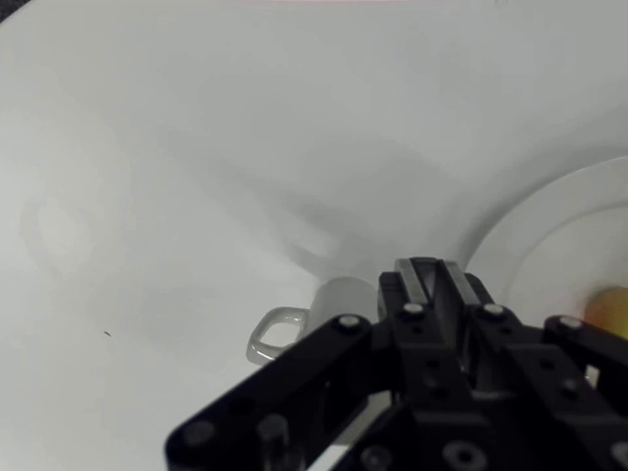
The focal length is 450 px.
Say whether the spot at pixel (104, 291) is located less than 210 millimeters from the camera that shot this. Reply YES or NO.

NO

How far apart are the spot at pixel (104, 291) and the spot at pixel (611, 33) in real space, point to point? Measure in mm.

441 millimeters

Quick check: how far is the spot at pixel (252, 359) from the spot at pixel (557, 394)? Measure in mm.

259 millimeters

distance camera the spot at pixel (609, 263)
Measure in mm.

334 millimeters

